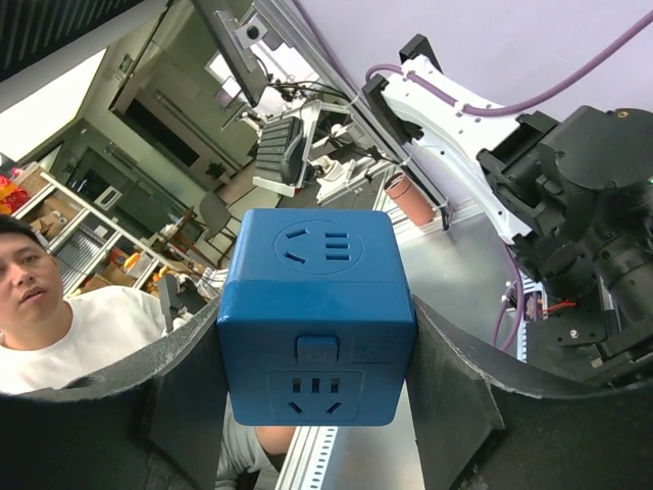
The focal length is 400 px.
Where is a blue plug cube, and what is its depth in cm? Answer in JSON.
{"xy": [318, 329], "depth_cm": 11.5}
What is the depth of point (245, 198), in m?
5.393
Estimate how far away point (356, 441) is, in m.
0.692
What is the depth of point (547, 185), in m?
0.295
